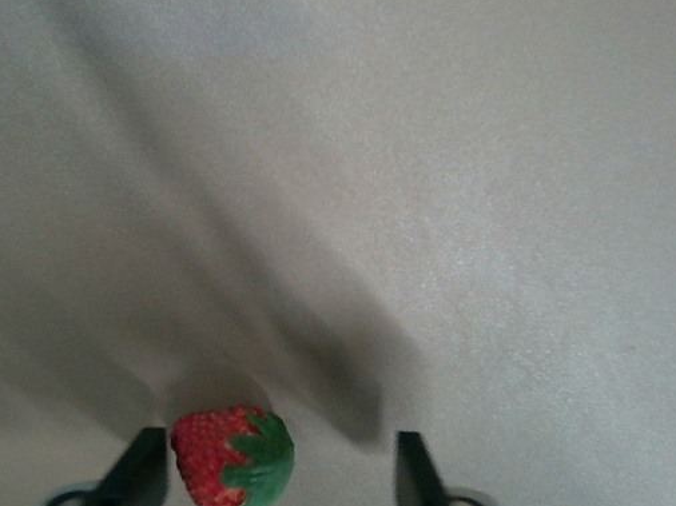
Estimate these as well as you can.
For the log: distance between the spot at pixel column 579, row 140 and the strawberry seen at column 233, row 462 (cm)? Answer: The distance from the spot at pixel column 579, row 140 to the strawberry seen at column 233, row 462 is 12.7 cm.
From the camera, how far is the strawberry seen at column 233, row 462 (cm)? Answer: The distance between the camera and the strawberry seen at column 233, row 462 comes out to 13.3 cm.
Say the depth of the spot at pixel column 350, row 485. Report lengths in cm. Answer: From where the picture was taken, the spot at pixel column 350, row 485 is about 16.1 cm away.
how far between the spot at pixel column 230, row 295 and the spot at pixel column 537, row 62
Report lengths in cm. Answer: In the real scene, the spot at pixel column 230, row 295 and the spot at pixel column 537, row 62 are separated by 10.4 cm, point to point.
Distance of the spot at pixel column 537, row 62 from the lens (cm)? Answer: The spot at pixel column 537, row 62 has a depth from the camera of 13.9 cm.
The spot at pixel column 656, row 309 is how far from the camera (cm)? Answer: The distance from the camera to the spot at pixel column 656, row 309 is 15.5 cm.
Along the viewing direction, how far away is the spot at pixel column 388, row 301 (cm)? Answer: By my estimate, the spot at pixel column 388, row 301 is 14.9 cm from the camera.
